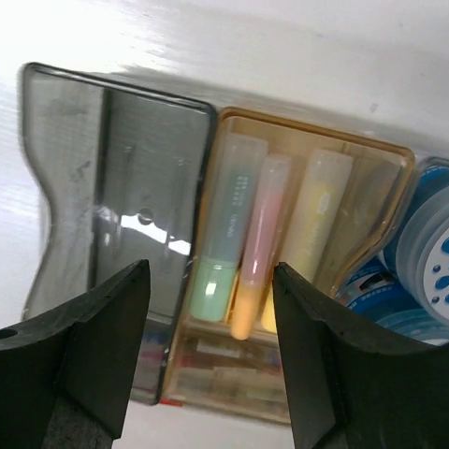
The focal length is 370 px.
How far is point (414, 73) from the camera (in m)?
0.19
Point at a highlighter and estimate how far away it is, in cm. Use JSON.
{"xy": [244, 154], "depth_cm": 20.2}
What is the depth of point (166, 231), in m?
0.23
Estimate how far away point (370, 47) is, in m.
0.19
